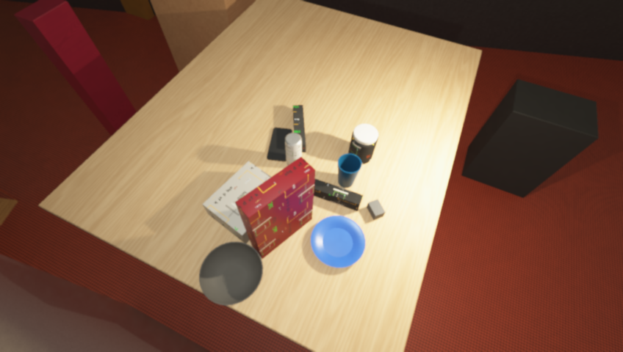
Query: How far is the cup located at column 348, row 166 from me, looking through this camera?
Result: 1028 mm.
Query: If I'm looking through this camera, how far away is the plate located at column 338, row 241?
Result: 936 mm.
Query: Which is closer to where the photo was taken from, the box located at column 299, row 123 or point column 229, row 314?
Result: The box located at column 299, row 123.
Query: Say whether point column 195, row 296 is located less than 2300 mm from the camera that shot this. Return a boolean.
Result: True
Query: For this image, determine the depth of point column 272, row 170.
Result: 1073 mm.
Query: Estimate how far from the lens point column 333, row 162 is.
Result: 1098 mm.
